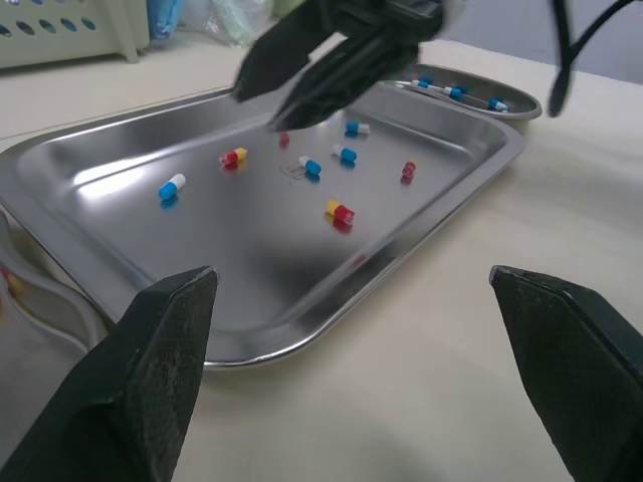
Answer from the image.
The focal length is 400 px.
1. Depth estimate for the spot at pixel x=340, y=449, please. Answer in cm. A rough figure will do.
13 cm
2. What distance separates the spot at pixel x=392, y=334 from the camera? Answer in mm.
170 mm
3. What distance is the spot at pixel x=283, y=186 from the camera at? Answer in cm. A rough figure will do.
26 cm
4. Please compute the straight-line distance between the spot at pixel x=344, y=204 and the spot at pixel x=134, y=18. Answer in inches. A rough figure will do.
15 in
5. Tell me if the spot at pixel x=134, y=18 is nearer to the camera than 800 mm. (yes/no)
yes
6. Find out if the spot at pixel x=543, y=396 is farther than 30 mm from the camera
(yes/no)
yes
